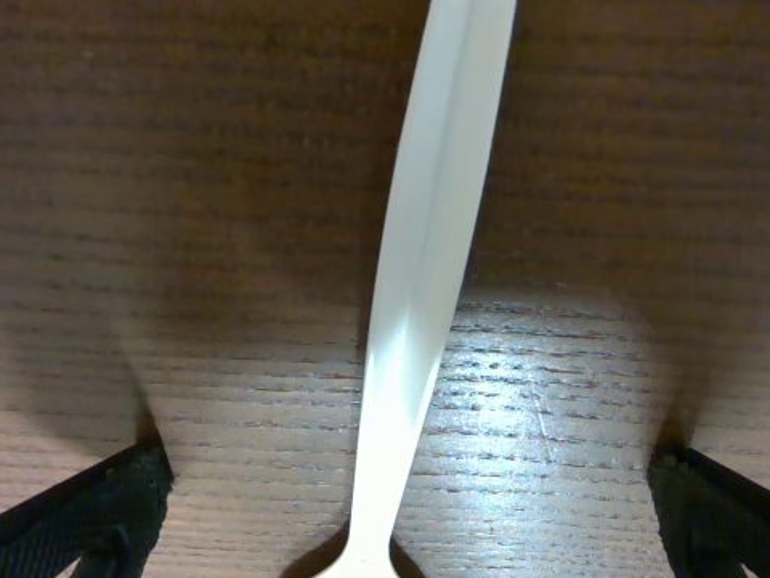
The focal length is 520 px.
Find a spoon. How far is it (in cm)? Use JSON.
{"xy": [467, 34], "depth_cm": 6.1}
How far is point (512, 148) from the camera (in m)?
0.069
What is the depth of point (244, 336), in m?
0.083
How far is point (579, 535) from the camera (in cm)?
10.5
